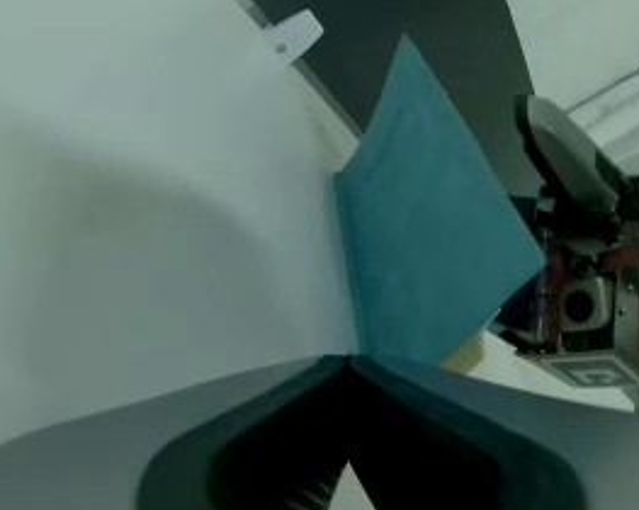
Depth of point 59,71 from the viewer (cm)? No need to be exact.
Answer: 13 cm
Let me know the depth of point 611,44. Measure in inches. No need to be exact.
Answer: 19 in
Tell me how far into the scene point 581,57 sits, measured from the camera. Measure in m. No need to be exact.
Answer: 0.51 m
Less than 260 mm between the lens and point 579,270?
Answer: Yes
